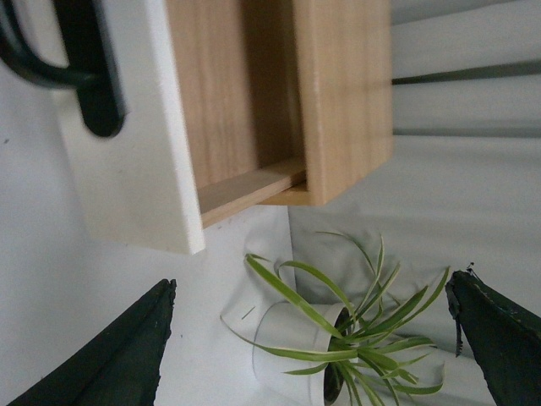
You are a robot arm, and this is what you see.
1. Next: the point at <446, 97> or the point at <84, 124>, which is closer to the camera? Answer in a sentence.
I'd say the point at <84, 124>.
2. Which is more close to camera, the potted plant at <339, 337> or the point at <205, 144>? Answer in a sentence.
The point at <205, 144> is nearer.
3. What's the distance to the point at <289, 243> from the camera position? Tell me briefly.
Looks like 64.4 cm.
